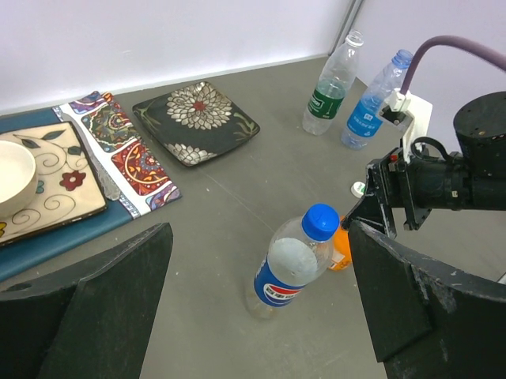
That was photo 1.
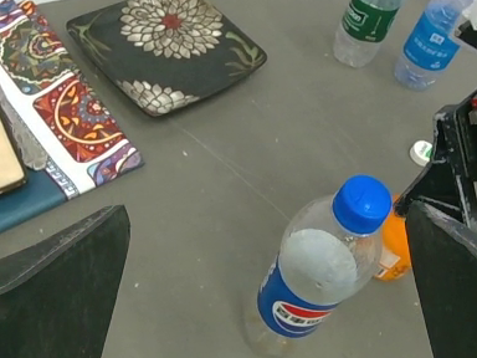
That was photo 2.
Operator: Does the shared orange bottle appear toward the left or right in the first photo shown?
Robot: right
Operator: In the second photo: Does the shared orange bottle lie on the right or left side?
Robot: right
